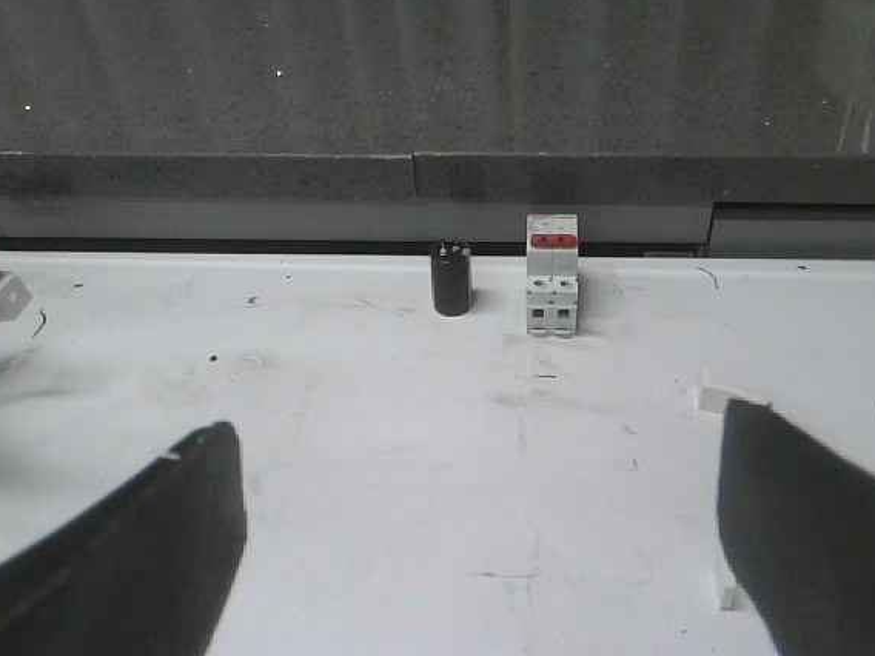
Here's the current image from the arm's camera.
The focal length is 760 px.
<question>How long is the breaker at [550, 239] in actual size? Tell me briefly.</question>
<answer>8.5 cm, roughly.</answer>
<question>depth from camera for the breaker at [550, 239]
Tell me briefly.</question>
<answer>52.1 cm or so.</answer>
<question>Check whether the width of the breaker at [550, 239] is under 7.4 cm.</question>
<answer>Yes.</answer>
